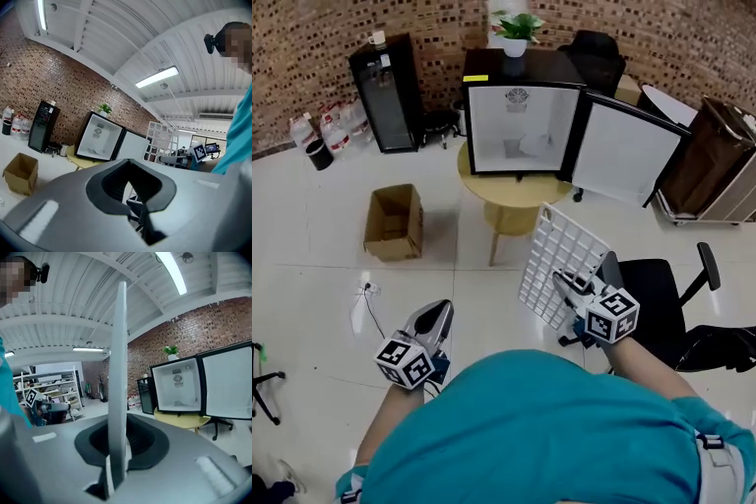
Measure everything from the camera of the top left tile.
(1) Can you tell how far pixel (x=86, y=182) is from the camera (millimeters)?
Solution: 47 mm or so.
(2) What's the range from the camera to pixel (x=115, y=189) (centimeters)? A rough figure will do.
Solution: About 7 cm from the camera.
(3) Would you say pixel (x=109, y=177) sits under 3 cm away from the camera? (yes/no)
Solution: no
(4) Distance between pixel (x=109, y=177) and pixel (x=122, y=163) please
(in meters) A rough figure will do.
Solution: Looks like 0.03 m.
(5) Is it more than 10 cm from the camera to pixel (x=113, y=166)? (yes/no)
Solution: no
